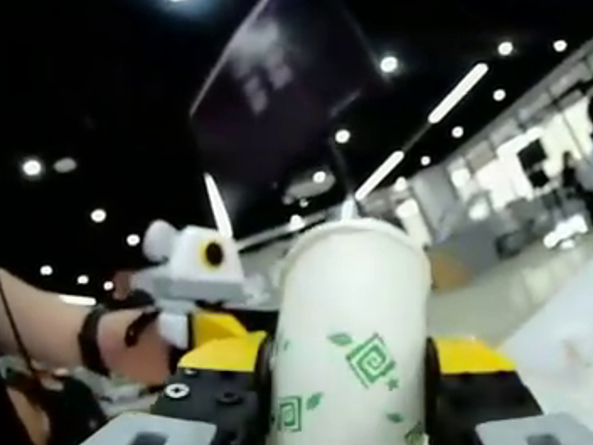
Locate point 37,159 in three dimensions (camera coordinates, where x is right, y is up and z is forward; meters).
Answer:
(-2.541, 0.509, 2.772)

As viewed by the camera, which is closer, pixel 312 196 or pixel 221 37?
pixel 221 37

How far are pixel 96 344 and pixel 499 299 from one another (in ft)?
12.896

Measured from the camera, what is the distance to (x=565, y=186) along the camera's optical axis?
3811 millimetres

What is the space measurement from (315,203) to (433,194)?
2.001 metres

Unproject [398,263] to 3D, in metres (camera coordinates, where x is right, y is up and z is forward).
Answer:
(0.032, -0.014, 0.111)

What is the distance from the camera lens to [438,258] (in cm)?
480.1

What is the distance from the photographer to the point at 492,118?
15.072 feet

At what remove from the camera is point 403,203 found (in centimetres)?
523.2

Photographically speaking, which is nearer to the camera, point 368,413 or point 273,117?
point 368,413

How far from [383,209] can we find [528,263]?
2345 millimetres

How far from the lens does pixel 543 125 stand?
13.610ft

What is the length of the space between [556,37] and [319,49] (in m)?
4.788

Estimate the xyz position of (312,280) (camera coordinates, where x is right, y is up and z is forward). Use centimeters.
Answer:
(0.5, -1.8, 11.1)

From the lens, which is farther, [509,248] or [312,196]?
[312,196]

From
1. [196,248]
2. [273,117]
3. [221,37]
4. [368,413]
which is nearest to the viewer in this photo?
[368,413]

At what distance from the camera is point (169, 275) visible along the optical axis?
0.271 metres

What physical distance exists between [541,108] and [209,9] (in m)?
4.709

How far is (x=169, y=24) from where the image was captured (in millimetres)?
2059

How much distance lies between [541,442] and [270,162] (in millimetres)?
756

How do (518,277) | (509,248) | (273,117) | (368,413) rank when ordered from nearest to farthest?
(368,413), (273,117), (518,277), (509,248)

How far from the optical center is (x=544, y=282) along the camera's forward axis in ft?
9.825

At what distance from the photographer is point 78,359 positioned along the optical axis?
310 millimetres
